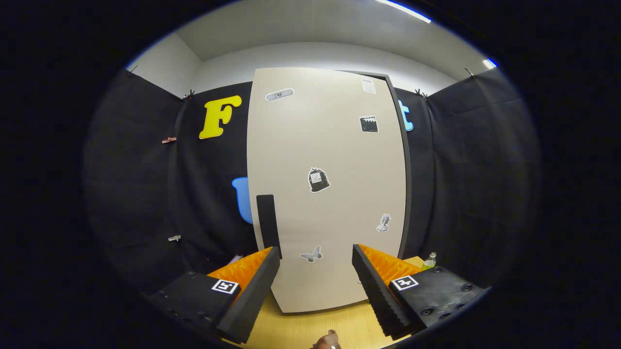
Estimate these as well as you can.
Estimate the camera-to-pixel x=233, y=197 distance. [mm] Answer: 813 mm
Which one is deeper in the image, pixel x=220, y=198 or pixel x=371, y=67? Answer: Pixel x=371, y=67
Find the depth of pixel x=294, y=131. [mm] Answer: 313 mm
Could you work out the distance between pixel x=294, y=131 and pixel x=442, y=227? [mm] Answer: 1249 mm
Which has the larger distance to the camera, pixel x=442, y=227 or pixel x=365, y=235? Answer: Pixel x=442, y=227
